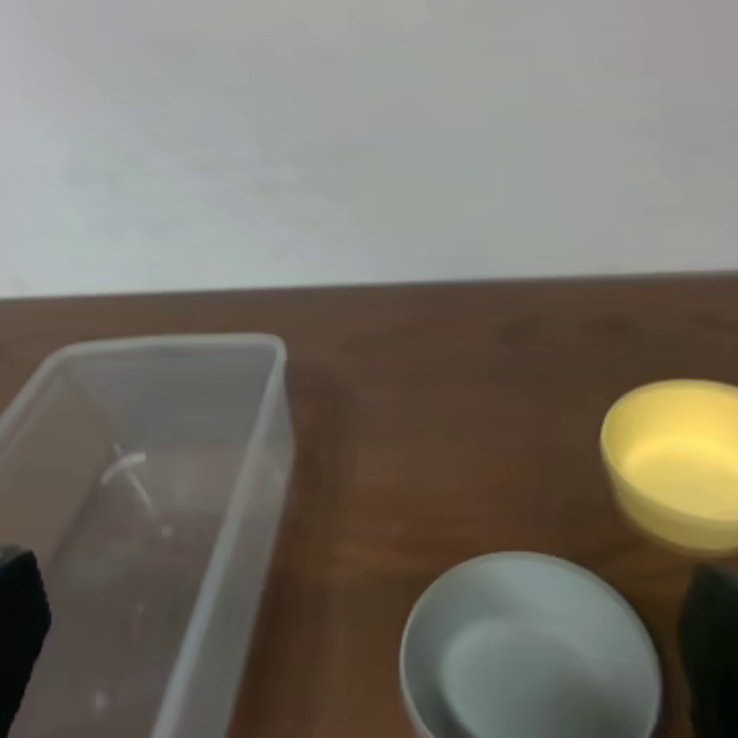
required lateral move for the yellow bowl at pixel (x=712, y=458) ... Right.
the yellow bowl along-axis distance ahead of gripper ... 306 millimetres.
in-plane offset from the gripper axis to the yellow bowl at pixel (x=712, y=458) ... Right by 238 millimetres; down by 168 millimetres.
